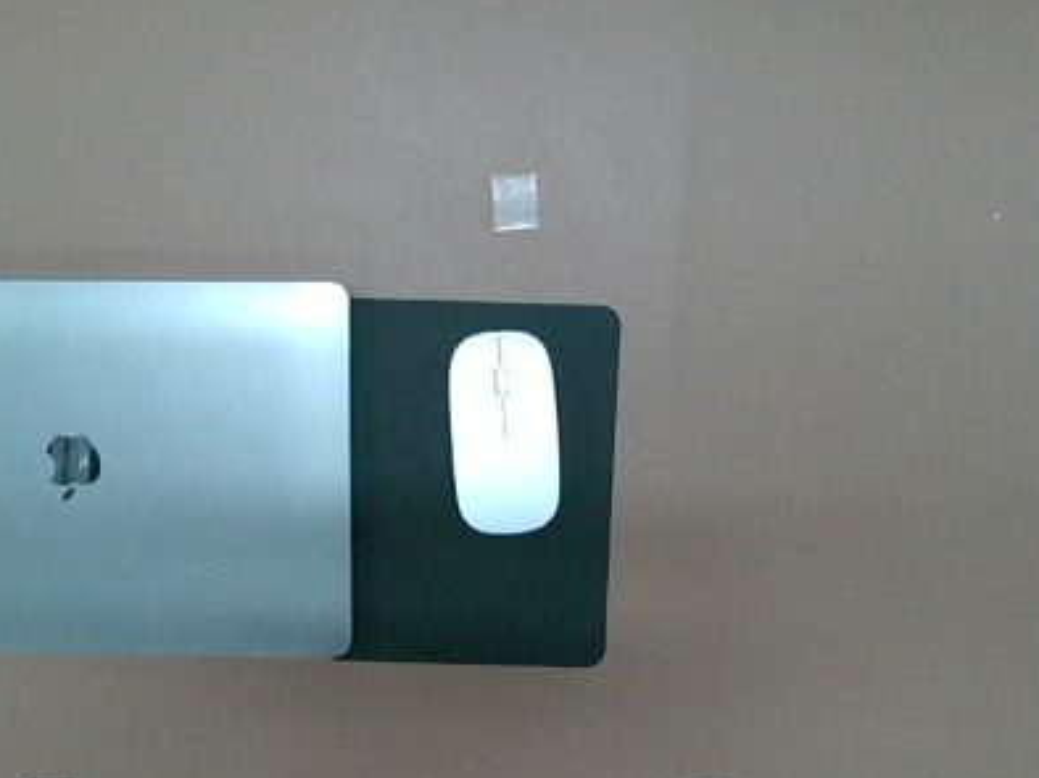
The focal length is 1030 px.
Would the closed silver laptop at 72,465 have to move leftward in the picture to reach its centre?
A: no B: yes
A
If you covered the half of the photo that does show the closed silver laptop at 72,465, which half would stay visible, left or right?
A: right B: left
A
